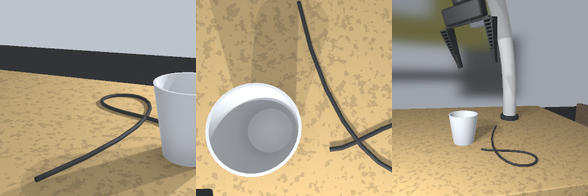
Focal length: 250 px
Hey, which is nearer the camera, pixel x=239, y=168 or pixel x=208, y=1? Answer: pixel x=239, y=168
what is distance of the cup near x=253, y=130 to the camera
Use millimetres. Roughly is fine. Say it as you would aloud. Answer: three hundred forty-three millimetres
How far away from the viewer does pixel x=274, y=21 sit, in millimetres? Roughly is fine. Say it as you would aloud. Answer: three hundred sixty-seven millimetres
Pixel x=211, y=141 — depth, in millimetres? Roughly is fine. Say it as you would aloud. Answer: two hundred fifty-nine millimetres
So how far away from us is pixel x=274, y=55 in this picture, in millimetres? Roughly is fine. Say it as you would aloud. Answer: three hundred sixty millimetres
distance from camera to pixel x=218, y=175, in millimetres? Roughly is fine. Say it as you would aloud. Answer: three hundred forty-two millimetres
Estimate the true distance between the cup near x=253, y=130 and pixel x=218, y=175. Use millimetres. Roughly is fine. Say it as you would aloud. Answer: seventy millimetres
